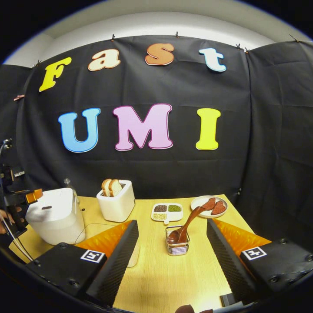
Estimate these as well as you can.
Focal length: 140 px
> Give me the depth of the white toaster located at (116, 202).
Estimated at 57.5 cm.
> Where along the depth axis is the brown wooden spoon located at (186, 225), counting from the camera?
I'd estimate 40.9 cm.
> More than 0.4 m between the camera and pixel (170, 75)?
Yes
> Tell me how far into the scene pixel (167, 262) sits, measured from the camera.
34.3 cm from the camera.
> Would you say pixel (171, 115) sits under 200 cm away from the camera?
Yes
